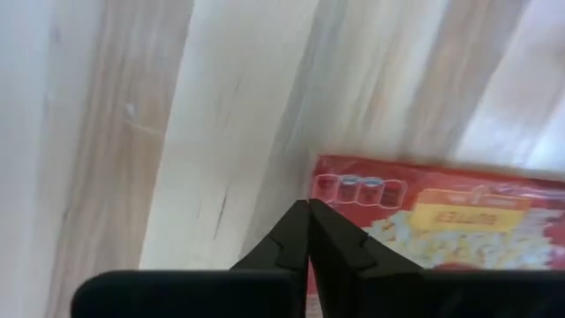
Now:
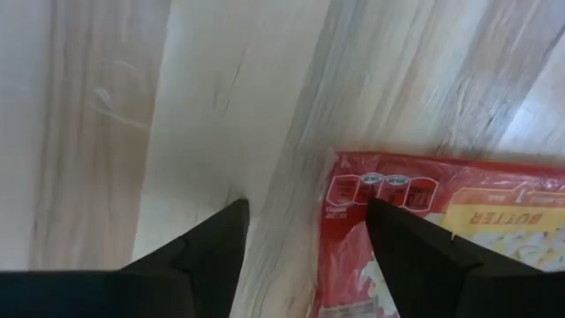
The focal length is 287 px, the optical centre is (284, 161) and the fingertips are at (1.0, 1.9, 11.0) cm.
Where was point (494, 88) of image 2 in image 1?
[450, 101]
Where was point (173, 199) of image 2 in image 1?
[180, 197]
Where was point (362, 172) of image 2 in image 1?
[341, 173]
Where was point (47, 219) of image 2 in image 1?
[74, 214]
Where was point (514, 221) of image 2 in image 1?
[473, 220]
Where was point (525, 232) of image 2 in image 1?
[485, 232]
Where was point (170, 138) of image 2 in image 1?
[180, 145]
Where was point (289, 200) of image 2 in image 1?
[278, 197]
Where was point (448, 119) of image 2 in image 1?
[412, 131]
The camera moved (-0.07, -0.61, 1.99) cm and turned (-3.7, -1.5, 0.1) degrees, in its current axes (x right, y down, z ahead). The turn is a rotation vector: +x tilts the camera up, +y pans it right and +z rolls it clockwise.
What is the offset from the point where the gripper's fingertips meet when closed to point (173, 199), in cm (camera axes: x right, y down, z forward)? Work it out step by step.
Same point in image 1: (180, 197)
Lens distortion: small
Corrected for the turn = (180, 197) rotated by (3.7, 1.5, -0.1) degrees = (189, 178)
Disparity in y = 178 - 199 = -21 px
Pixels from centre = 178 - 161 = 17 px
Depth = (focal length × move down - pixels from centre × move ahead) / disparity = (287 × (-0.61) - 17 × 1.99) / (-21) = (-175.07 - 33.83) / (-21) = -208.9 / (-21) = 9.9 cm
Right of the camera = (x - centre x) × depth / focal length = (173 - 284) × 9.9 / 287 = -3.8 cm
Down from the camera = (y - centre y) × depth / focal length = (199 - 161) × 9.9 / 287 = 1.3 cm
Offset = (right, down, depth) - fingertips = (-3.8, 1.3, 9.9) - (1.0, 1.9, 11.0) = (-4.8, -0.6, -1.1) cm
Is that point where the fingertips would close? maybe
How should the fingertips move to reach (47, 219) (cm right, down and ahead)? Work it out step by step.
Same point in image 1: (74, 214)
Lens distortion: small
Corrected for the turn = (74, 214) rotated by (3.7, 1.5, -0.1) degrees = (87, 195)
Disparity in x = 87 - 47 = 40 px
Pixels from centre = 87 - 284 = -197 px
Depth = (focal length × move right - pixels from centre × move ahead) / disparity = (287 × (-0.07) - (-197) × 1.99) / 40 = (-20.09 - (-392.03)) / 40 = 371.94 / 40 = 9.3 cm
Right of the camera = (x - centre x) × depth / focal length = (47 - 284) × 9.3 / 287 = -7.7 cm
Down from the camera = (y - centre y) × depth / focal length = (219 - 161) × 9.3 / 287 = 1.9 cm
Offset = (right, down, depth) - fingertips = (-7.7, 1.9, 9.3) - (1.0, 1.9, 11.0) = (-8.7, 0.0, -1.7) cm
Is that point where the fingertips would close? no
